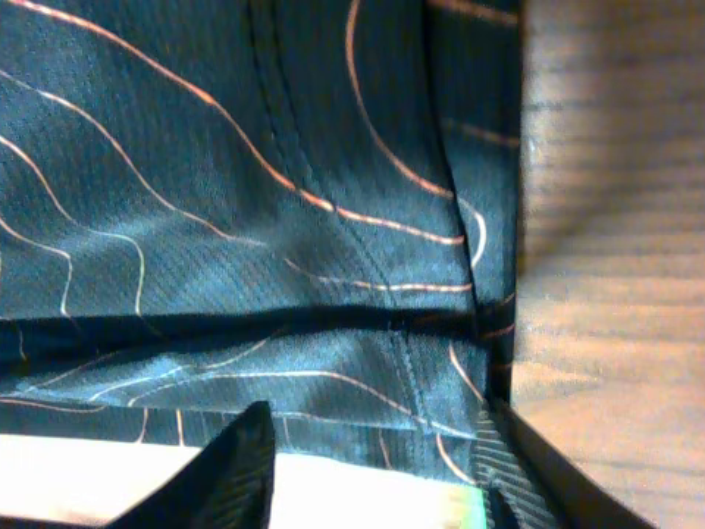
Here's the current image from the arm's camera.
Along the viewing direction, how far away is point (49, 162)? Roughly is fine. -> Point (49, 162) has a depth from the camera of 10 cm.
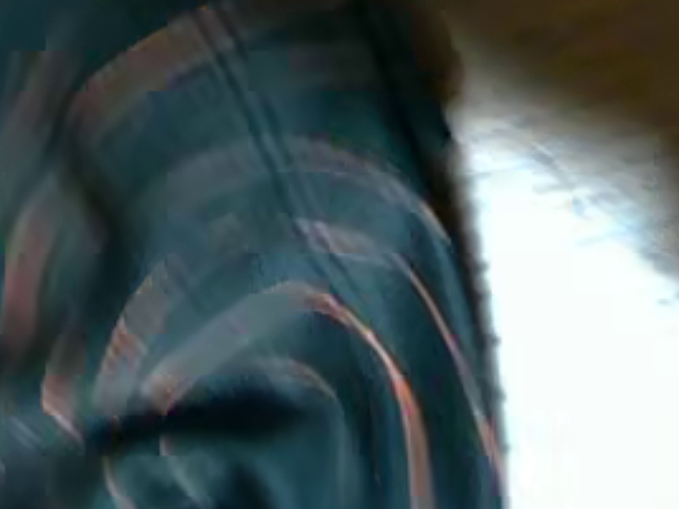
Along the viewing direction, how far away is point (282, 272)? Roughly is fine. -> Point (282, 272) has a depth from the camera of 13 cm.
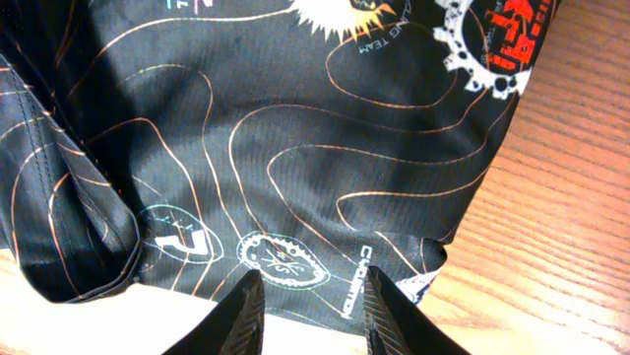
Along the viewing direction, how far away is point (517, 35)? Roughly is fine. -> Point (517, 35) has a depth from the camera of 10 cm.
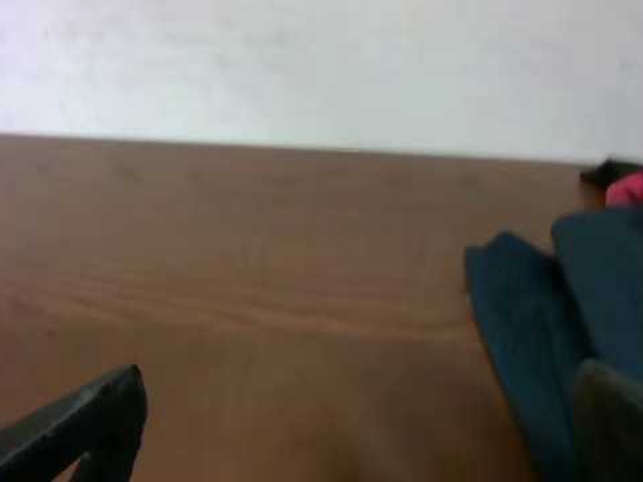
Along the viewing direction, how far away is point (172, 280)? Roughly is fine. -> Point (172, 280) has a depth from the camera of 37 cm.
